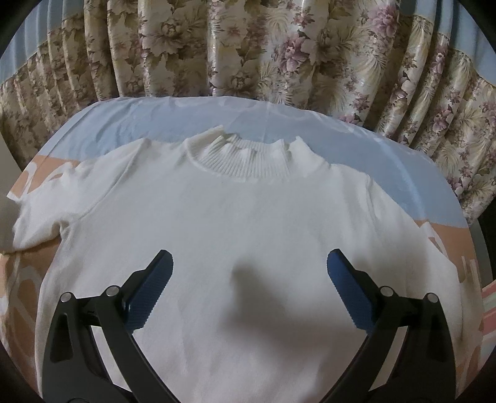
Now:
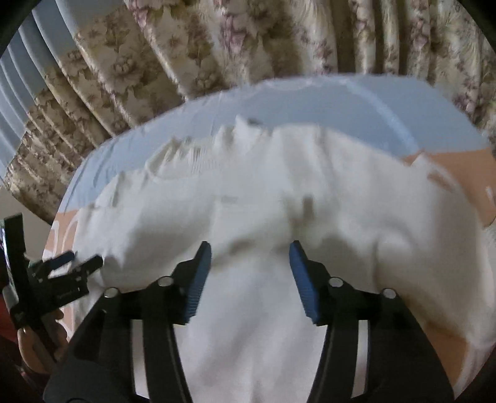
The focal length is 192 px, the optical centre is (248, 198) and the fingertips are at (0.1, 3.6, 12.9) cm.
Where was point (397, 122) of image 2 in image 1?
[414, 190]
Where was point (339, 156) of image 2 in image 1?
[379, 205]
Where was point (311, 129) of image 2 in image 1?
[364, 176]
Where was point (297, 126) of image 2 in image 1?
[349, 167]
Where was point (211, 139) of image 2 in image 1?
[268, 148]
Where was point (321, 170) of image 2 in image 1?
[369, 212]
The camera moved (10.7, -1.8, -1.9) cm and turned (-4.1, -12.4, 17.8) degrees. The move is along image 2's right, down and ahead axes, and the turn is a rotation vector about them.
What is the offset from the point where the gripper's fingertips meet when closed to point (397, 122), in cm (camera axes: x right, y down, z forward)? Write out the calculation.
In image 1: (414, 190)
Lens distortion: too large to triangulate
Depth ≈ 18.9 cm
Right of the camera ≈ 20.7 cm
Down from the camera ≈ -10.5 cm
Offset = (right, down, depth) - fingertips = (20.7, -10.5, 18.9) - (0.1, 3.6, 12.9) = (20.6, -14.1, 6.0) cm
Between the fingers? no
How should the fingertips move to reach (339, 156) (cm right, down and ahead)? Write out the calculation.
In image 1: (379, 205)
Lens distortion: too large to triangulate
Depth ≈ 18.2 cm
Right of the camera ≈ 9.6 cm
Down from the camera ≈ -4.4 cm
Offset = (right, down, depth) - fingertips = (9.6, -4.4, 18.2) - (0.1, 3.6, 12.9) = (9.5, -8.0, 5.3) cm
Between the fingers? no
